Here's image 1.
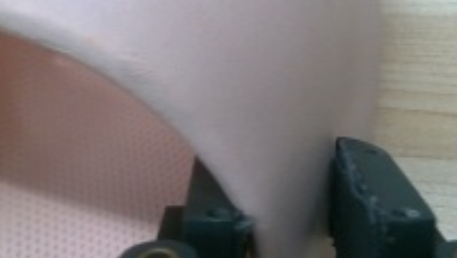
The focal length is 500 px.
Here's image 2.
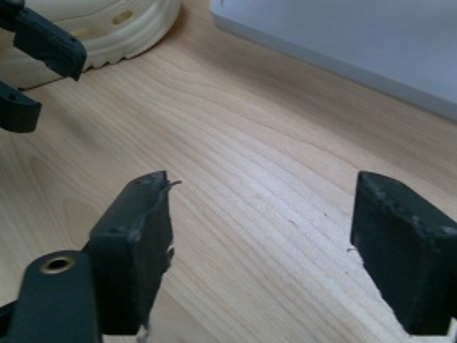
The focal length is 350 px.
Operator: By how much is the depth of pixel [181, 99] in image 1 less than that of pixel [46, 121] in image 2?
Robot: 21.6 cm
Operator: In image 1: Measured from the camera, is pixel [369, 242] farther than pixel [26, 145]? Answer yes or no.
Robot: no
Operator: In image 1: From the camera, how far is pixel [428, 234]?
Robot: 6.9 cm
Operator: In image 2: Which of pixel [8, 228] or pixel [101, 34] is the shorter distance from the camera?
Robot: pixel [8, 228]
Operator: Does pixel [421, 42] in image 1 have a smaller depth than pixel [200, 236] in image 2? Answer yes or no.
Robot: yes
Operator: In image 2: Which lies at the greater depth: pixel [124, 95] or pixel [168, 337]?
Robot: pixel [124, 95]
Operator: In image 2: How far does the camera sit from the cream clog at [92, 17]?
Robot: 27.3 cm
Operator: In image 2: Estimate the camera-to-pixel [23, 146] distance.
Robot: 28.1 cm
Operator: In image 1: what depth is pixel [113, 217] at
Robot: 13.6 cm
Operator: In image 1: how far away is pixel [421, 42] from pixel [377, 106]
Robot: 2.5 cm
